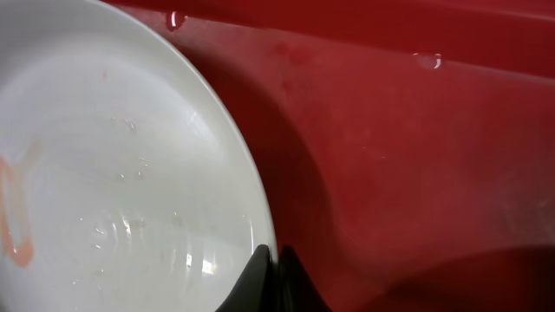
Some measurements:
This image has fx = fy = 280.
Say which is more distant from the camera: point column 52, row 39 or point column 346, row 26. Answer in a sentence.
Answer: Comparing how far point column 52, row 39 and point column 346, row 26 are from the camera, the farther is point column 52, row 39.
Camera-to-point column 133, row 165 range? Answer in a sentence.
Answer: The distance from the camera to point column 133, row 165 is 115 millimetres.
distance camera point column 70, row 196
Answer in a sentence.
Answer: The distance from the camera to point column 70, row 196 comes out to 124 millimetres.
